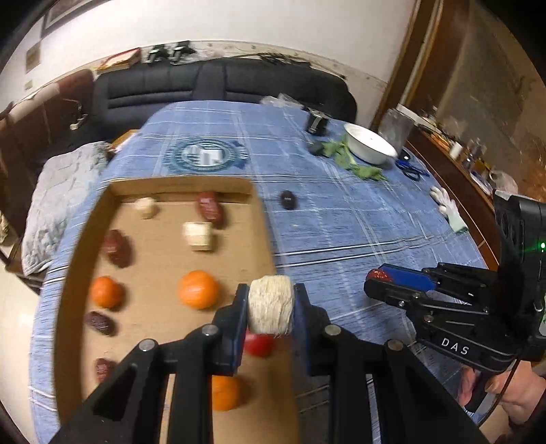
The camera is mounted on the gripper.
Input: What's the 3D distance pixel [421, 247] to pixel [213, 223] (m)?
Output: 0.341 meters
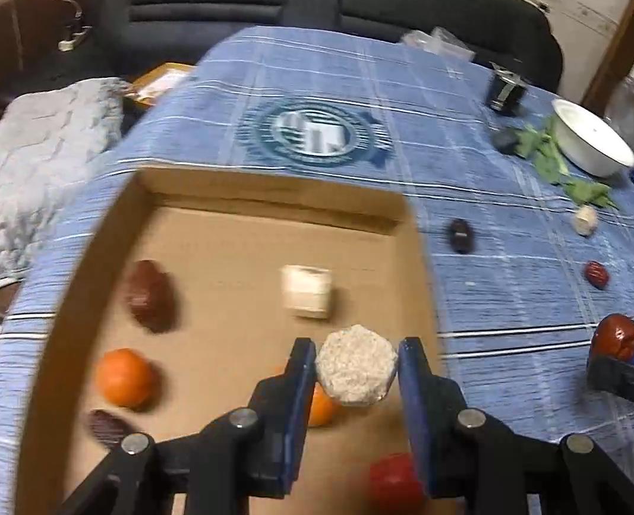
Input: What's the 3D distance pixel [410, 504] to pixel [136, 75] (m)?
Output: 1.436 meters
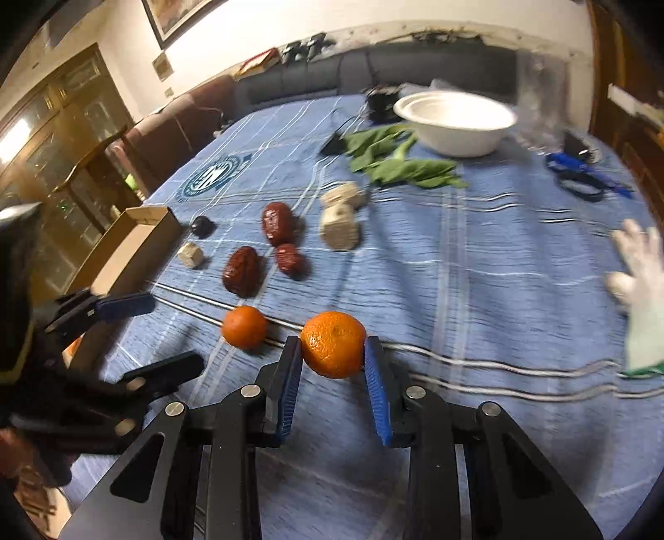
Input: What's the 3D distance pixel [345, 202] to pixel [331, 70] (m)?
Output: 1.180 meters
